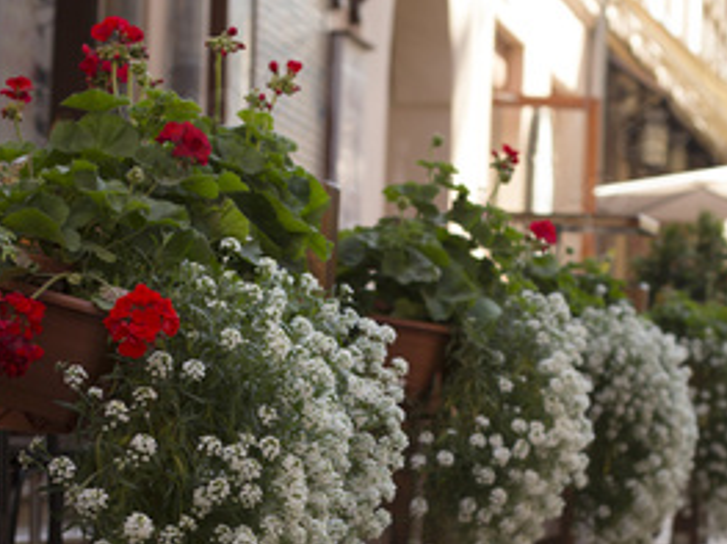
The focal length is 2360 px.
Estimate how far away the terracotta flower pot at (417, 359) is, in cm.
590.6
